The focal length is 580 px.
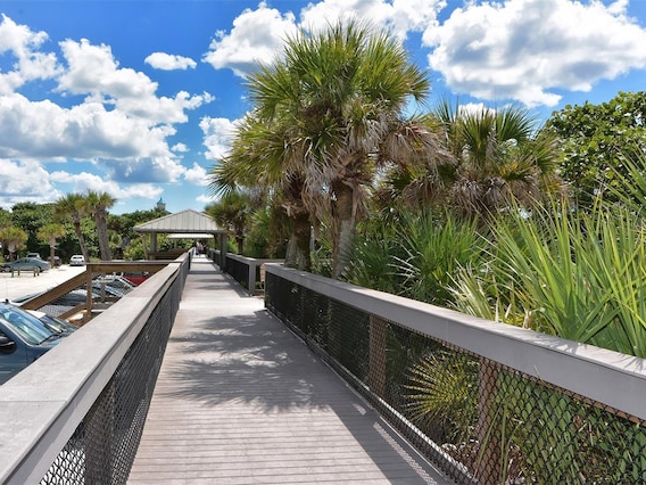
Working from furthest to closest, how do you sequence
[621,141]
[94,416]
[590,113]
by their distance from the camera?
[590,113]
[621,141]
[94,416]

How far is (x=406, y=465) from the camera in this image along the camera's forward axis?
4.31 metres

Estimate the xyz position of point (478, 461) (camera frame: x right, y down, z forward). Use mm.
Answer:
(972, 1372, 3623)

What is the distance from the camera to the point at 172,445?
466cm

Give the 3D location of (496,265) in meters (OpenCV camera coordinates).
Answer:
(1.61, 0.22, 5.37)

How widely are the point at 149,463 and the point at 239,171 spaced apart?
29.4 feet

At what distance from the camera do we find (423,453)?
4443 mm

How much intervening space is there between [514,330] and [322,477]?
5.74 ft

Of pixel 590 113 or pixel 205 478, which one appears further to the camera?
pixel 590 113

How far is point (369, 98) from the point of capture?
9740 millimetres

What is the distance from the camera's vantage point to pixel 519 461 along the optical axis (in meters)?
3.39

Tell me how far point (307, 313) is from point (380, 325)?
3.76m

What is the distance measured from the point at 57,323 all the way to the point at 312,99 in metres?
5.36

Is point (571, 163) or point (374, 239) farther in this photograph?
point (571, 163)

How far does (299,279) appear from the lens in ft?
31.1

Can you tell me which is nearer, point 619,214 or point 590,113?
point 619,214

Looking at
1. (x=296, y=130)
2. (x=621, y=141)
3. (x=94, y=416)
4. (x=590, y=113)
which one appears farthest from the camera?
(x=590, y=113)

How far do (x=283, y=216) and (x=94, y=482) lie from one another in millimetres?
13978

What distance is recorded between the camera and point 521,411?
10.7 feet

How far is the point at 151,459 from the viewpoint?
435 centimetres

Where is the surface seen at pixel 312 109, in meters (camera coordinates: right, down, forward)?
(-0.18, -2.24, 9.75)

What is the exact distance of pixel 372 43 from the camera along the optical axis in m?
9.79

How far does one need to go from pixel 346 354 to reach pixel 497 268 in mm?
2739
